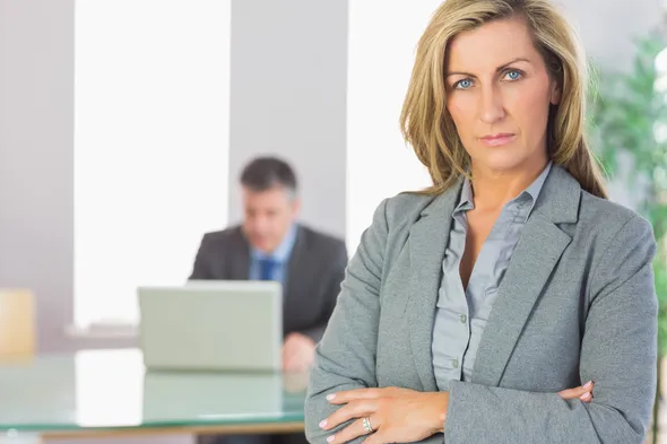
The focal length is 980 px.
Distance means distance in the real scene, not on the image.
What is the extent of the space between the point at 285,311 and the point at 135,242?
172 cm

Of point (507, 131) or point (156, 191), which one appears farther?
point (156, 191)

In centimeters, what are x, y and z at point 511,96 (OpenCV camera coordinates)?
(29, -20, 158)

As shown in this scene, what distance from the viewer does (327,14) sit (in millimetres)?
5979

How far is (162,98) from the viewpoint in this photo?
595cm

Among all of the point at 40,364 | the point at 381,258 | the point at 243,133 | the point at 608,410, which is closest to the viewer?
the point at 608,410

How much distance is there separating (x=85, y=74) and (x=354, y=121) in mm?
1656

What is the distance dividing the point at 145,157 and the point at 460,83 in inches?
178

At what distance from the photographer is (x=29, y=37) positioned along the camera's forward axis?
5.78 m

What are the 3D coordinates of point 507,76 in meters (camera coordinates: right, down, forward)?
(0.28, -0.24, 1.59)

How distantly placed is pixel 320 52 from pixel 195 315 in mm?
2777

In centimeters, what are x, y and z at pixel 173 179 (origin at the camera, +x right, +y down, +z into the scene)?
(-97, -26, 596)

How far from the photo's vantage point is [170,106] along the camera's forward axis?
5.94 meters

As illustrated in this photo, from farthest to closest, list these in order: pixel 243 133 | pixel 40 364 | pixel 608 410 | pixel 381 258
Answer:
1. pixel 243 133
2. pixel 40 364
3. pixel 381 258
4. pixel 608 410

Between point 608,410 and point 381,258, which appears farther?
point 381,258

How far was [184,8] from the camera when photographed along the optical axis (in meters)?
6.00

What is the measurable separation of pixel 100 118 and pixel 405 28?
1976 millimetres

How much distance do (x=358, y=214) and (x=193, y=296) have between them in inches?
104

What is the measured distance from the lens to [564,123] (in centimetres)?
164

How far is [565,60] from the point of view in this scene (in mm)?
1585

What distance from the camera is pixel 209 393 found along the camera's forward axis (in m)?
3.41

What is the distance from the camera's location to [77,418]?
9.91 feet

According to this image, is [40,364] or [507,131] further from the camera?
[40,364]
